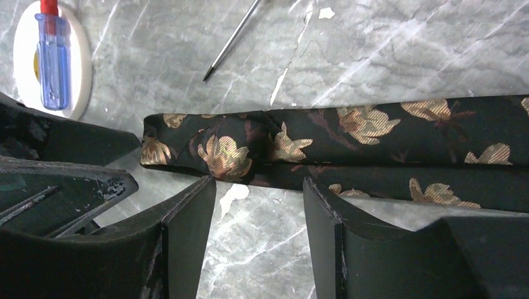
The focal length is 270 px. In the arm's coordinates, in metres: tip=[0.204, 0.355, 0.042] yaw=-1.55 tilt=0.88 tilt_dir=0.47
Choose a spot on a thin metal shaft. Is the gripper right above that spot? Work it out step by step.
Thin metal shaft: pixel (208, 75)
Spot straight below the gripper: (277, 175)
Gap right in the image ~ -0.055 m
Gap up in the image ~ 0.066 m
Image right, in the arm's axes = (cos(yaw), sin(yaw)) = (cos(-1.55), sin(-1.55)) = (0.021, -1.000)
Image up, in the arm's axes = (-sin(yaw), cos(yaw)) = (1.000, 0.021)
Move = gap right * image right + gap up * image up = -0.055 * (0.021, -1.000) + 0.066 * (1.000, 0.021) = (0.065, 0.056) m
Target = tip + move = (0.204, 0.355) + (0.065, 0.056) = (0.269, 0.411) m
Distance to move = sqrt(0.065**2 + 0.056**2) = 0.086 m
Lined up (within 0.02 m)? 0.086 >= 0.02, so no
